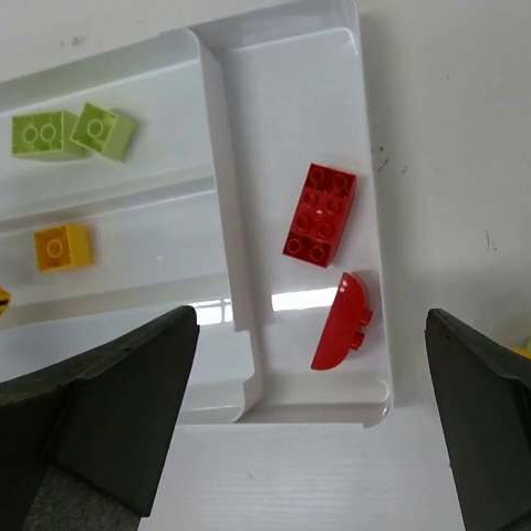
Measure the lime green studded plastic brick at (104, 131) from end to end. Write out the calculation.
Real span ≈ 3.8 cm
Edge pixels: (78, 120), (127, 142)
Span in pixels = √((127 − 78)² + (142 − 120)²) = 54 px
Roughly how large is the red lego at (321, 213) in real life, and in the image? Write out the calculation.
Real span ≈ 6.2 cm
Edge pixels: (306, 260), (335, 170)
Span in pixels = √((335 − 306)² + (260 − 170)²) = 95 px
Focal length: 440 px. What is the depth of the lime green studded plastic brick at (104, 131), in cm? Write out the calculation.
Distance = focal length × real span / span in pixels = 440 × 3.8 / 54 = 31.0 cm
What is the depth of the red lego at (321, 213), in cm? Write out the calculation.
Distance = focal length × real span / span in pixels = 440 × 6.2 / 95 = 28.7 cm
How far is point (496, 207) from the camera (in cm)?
27.9
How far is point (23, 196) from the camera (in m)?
0.351
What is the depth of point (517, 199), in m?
0.276
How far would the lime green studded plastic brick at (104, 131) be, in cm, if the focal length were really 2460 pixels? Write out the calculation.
Distance = focal length × real span / span in pixels = 2460 × 3.8 / 54 = 173.1 cm
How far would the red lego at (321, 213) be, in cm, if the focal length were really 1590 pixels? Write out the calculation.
Distance = focal length × real span / span in pixels = 1590 × 6.2 / 95 = 103.8 cm
